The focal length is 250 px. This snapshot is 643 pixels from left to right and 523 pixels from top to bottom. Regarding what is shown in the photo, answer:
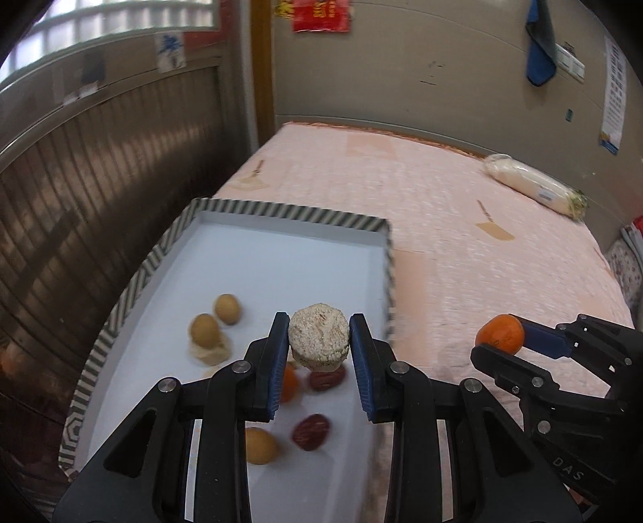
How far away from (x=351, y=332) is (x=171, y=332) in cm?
16.7

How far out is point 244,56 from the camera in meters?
0.464

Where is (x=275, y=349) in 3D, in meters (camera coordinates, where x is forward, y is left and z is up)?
(0.091, 0.016, -0.033)

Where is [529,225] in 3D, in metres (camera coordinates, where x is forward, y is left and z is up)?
(0.325, -0.387, 0.069)

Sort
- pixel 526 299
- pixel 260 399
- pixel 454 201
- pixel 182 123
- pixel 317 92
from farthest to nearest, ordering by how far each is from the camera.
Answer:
1. pixel 317 92
2. pixel 182 123
3. pixel 454 201
4. pixel 526 299
5. pixel 260 399

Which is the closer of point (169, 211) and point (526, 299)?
point (526, 299)

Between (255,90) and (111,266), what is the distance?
1.909ft

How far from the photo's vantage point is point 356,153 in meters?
0.442

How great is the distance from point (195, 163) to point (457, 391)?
568mm

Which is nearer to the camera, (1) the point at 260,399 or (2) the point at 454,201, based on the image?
(1) the point at 260,399

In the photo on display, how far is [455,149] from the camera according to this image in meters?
0.526

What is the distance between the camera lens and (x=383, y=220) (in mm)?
240

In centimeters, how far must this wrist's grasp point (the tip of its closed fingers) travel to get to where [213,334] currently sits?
8.0

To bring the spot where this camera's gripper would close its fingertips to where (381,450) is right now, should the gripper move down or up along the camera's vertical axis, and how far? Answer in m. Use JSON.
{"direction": "down", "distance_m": 0.096}

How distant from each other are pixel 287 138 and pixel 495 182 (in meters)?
0.470

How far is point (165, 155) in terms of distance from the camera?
365 mm

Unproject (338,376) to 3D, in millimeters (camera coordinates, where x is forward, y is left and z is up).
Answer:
(163, -15, -81)

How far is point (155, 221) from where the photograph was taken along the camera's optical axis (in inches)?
15.01

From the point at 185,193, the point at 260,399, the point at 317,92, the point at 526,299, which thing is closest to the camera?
the point at 260,399

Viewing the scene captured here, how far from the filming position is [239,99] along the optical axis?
0.552m

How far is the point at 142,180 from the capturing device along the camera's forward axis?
32.3 centimetres

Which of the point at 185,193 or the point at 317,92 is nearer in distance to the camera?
the point at 185,193

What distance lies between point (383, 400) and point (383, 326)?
4.61 inches

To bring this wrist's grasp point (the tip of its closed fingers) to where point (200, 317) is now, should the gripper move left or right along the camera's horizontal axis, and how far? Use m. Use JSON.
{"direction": "left", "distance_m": 0.082}

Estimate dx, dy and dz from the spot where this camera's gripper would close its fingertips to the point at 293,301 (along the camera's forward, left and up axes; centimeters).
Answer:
(8.5, 2.1, 0.1)

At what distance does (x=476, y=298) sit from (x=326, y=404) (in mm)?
185

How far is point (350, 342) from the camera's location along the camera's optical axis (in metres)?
0.111
